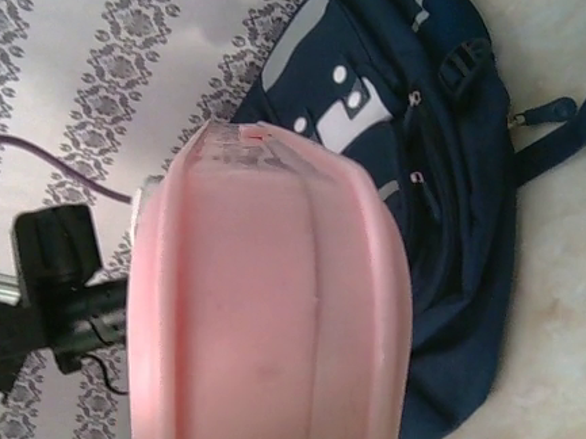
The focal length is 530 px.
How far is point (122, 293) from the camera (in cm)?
43.7
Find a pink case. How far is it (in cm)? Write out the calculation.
Position in the image: (269, 305)
Opposite edges: (130, 363), (406, 363)
Size in pixels = 406 - 130 = 276 px
True size ≈ 3.0 cm
Distance = focal length × true size / size in pixels = 530 × 3.0 / 276 = 5.8 cm
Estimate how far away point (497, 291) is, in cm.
30.7
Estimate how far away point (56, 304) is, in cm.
43.8
